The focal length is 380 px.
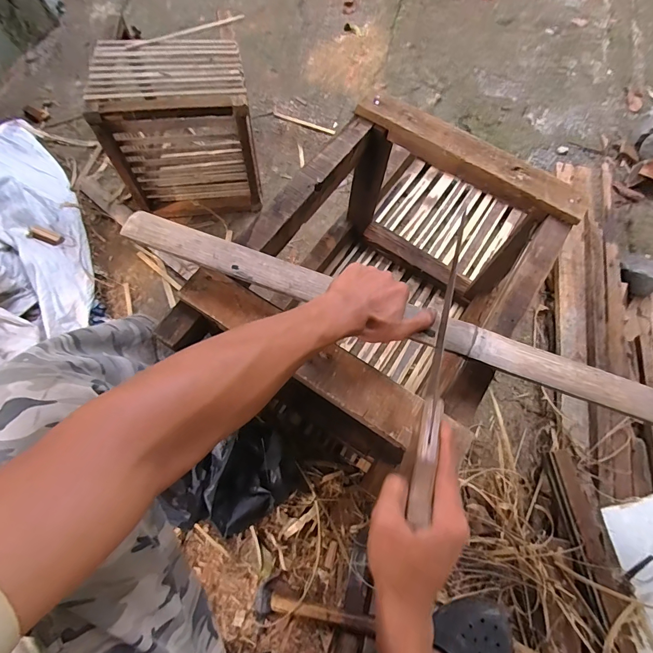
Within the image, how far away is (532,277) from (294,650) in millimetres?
748

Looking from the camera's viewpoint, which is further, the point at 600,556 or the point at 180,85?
the point at 180,85

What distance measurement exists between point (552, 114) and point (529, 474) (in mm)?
1087

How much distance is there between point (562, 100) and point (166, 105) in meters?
1.201

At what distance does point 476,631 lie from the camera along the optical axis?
62.9cm

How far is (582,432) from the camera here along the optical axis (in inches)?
30.96

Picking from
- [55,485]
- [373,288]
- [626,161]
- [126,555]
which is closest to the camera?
[55,485]

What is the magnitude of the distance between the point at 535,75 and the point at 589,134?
0.916ft

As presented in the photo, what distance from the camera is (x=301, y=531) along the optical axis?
722 millimetres

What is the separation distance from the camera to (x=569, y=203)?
587 millimetres

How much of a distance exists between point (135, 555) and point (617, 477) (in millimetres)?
837

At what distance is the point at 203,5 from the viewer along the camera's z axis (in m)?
1.350

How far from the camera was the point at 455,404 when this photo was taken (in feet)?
1.607

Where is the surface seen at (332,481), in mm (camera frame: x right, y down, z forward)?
(13, 309, 755)

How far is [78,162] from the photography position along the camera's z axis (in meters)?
1.072

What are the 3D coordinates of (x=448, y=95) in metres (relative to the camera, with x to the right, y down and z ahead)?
(0.385, -0.732, 1.198)

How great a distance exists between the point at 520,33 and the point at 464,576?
165.8 cm

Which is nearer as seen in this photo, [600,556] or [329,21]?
[600,556]

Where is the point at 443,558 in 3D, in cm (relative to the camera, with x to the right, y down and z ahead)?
(9.0, 17.9, 29.2)

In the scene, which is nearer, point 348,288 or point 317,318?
point 317,318

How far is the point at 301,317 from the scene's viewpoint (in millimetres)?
347

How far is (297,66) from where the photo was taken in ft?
4.011

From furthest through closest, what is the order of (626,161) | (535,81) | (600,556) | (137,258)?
(535,81)
(626,161)
(137,258)
(600,556)
